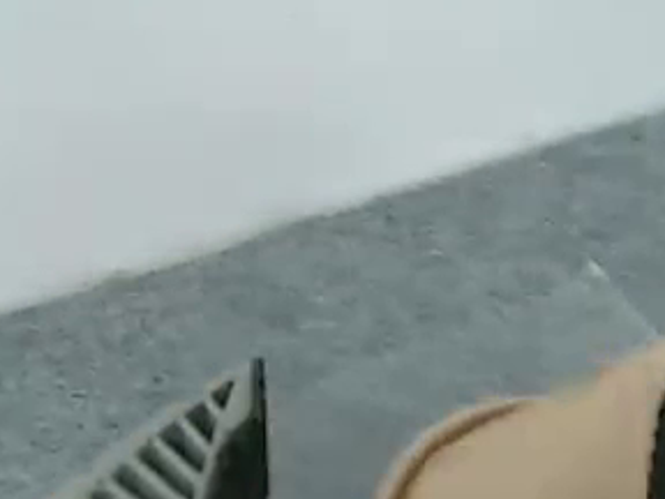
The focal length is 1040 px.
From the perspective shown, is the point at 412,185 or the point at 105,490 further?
the point at 412,185

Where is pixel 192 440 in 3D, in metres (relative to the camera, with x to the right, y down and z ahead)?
(-0.015, 0.021, 0.115)

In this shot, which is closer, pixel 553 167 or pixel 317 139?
pixel 317 139

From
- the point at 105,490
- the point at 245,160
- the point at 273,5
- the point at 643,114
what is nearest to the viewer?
the point at 105,490

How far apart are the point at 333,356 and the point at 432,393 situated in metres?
0.047

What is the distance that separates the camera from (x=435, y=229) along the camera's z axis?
535 mm

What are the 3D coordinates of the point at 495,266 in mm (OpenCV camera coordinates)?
(81, 9, 519)

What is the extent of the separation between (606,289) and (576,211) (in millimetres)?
59

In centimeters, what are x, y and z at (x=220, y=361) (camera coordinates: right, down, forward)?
(-4.9, 4.9, 45.9)

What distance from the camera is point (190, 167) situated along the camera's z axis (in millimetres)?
471

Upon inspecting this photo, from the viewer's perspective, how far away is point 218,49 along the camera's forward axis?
0.438 meters

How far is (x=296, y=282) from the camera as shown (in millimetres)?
499

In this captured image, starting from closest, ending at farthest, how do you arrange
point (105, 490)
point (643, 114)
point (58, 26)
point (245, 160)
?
point (105, 490) < point (58, 26) < point (245, 160) < point (643, 114)

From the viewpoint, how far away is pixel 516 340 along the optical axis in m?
0.484

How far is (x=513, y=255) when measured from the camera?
526 millimetres

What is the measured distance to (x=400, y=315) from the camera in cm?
48.8

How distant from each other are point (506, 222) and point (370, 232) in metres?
0.074

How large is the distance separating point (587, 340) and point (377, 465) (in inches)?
4.98

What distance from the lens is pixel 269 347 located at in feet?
1.533

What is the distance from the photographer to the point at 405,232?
1.744 feet

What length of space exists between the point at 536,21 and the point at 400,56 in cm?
8.3

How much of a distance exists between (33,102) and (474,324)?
221 mm

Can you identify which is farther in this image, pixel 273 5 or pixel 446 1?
pixel 446 1
